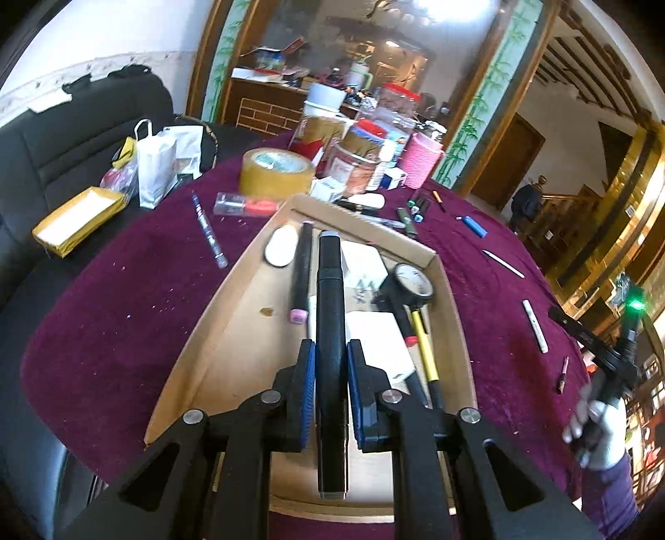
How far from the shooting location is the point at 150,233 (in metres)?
0.222

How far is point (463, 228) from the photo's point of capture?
1.814ft

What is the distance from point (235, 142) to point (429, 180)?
0.898 metres

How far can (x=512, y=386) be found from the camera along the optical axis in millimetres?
247

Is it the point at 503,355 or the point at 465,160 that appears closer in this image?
the point at 503,355

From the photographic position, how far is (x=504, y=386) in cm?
24.3

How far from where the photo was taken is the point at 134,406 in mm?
117

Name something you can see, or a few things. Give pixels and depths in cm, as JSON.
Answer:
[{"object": "thick black marker", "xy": [331, 299], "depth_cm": 13.2}, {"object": "cardboard tray", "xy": [233, 316], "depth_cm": 19.3}, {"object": "pink ribbed cup", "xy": [422, 160], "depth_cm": 54.0}, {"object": "brown tape roll", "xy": [277, 173], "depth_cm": 30.4}, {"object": "white oval eraser", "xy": [282, 245], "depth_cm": 24.0}, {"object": "blue pen", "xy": [208, 233], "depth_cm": 24.6}]

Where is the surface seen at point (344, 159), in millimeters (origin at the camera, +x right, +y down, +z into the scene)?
(22, -186, 367)

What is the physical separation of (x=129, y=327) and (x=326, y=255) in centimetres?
16.4

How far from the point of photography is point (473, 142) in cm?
117.2

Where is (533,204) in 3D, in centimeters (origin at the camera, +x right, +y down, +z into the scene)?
(251.2, -93.0, 232.2)

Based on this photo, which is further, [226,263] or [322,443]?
[226,263]

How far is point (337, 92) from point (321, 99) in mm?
35

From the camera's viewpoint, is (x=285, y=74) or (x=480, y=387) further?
(x=285, y=74)

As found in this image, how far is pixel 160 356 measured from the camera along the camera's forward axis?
151mm

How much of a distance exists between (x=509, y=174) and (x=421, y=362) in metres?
5.342

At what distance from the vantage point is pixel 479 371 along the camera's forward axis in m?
0.248
